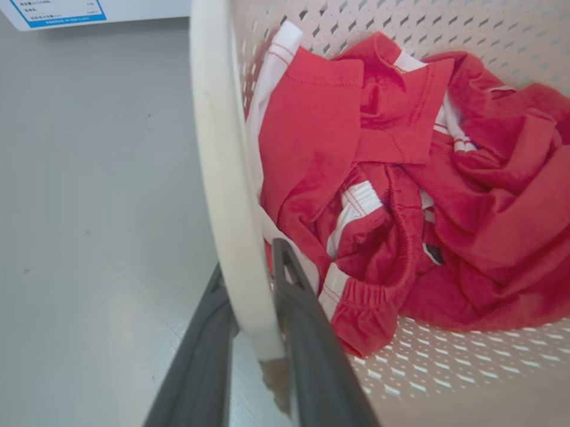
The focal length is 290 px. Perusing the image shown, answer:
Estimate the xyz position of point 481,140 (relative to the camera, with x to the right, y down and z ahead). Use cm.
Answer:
(14.1, -5.3, 22.1)

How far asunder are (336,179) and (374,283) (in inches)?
2.70

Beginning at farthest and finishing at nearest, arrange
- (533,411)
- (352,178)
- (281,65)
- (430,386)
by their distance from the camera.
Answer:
(352,178) → (281,65) → (430,386) → (533,411)

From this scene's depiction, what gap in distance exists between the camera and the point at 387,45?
208 millimetres

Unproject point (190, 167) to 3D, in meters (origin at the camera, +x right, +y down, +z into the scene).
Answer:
(-0.067, -0.032, 0.204)

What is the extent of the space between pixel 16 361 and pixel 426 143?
304mm

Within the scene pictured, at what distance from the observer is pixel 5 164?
0.570 ft

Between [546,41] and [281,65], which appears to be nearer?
[281,65]

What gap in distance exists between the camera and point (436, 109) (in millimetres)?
214

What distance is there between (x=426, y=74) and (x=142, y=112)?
198 millimetres

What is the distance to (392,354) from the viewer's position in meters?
0.16

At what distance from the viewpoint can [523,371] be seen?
142mm

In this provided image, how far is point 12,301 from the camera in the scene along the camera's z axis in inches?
6.52

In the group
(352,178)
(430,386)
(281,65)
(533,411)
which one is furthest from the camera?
(352,178)

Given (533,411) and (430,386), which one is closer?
(533,411)

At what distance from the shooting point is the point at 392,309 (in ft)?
0.59

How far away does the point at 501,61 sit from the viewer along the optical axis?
23.4 cm

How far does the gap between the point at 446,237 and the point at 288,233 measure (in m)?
0.11

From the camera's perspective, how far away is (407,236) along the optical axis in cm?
18.7

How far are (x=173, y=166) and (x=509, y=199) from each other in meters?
0.22

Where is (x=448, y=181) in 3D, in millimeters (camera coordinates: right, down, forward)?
(111, -22, 208)

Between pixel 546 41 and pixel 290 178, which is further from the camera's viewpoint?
pixel 546 41

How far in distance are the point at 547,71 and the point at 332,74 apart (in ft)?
0.57
